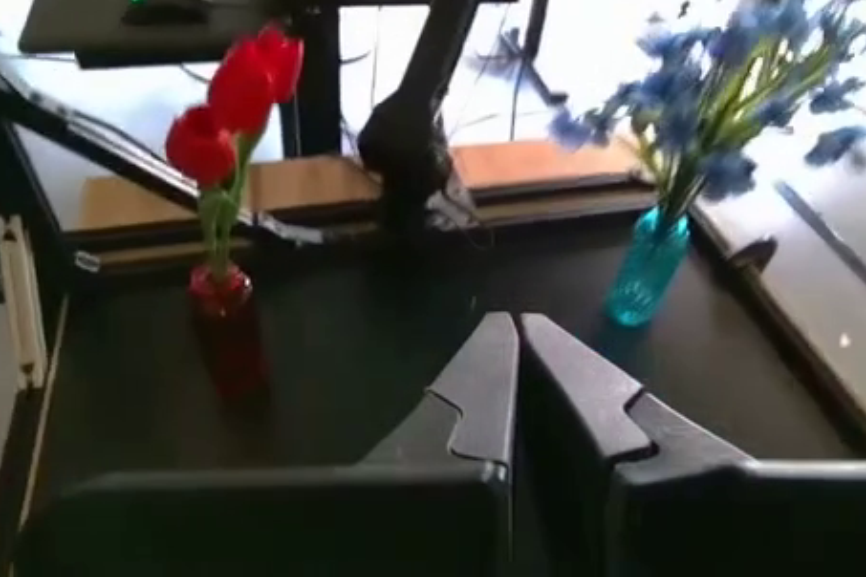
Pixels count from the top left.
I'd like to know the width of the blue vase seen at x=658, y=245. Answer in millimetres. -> 49 mm
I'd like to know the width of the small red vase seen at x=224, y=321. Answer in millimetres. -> 50 mm
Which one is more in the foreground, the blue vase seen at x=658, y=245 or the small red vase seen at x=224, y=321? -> the small red vase
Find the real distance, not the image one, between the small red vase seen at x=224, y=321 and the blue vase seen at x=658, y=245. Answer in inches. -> 15.9 in
